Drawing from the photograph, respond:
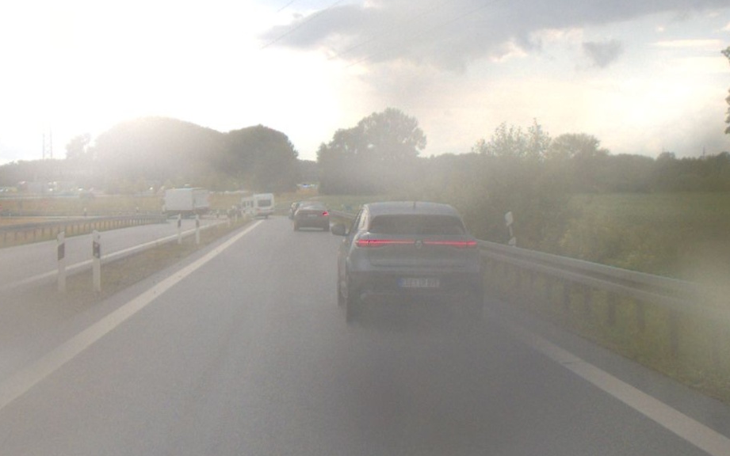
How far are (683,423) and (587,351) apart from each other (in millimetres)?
4519

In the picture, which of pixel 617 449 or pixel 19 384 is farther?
pixel 19 384

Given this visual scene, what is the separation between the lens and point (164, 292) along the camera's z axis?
21214 millimetres

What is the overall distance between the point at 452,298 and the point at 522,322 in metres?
1.74

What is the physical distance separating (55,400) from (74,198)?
12754 millimetres

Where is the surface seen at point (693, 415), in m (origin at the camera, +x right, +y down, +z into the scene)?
(2.41, 1.31, 9.44)

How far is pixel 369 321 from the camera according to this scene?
49.7ft

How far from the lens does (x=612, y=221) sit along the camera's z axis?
106 ft

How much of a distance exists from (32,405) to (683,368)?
6.13m

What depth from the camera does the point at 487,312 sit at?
15.3 meters

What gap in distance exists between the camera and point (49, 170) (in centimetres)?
2233

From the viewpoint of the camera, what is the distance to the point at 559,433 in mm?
8699

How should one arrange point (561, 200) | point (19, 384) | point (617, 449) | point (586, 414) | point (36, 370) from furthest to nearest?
1. point (561, 200)
2. point (36, 370)
3. point (19, 384)
4. point (586, 414)
5. point (617, 449)

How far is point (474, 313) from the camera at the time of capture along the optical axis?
50.0 ft

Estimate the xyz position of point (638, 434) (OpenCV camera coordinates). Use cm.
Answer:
(182, 131, 860)

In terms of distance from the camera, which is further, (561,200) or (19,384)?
(561,200)

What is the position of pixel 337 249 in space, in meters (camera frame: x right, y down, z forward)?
(-0.33, 0.25, 15.29)

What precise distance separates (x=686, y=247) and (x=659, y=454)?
17.7m

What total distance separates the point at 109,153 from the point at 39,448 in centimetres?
1518

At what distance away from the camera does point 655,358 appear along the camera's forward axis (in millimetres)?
12840

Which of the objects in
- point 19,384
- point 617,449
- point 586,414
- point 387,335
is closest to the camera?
point 617,449

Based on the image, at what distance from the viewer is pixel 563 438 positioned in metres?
8.47

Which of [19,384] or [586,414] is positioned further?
[19,384]
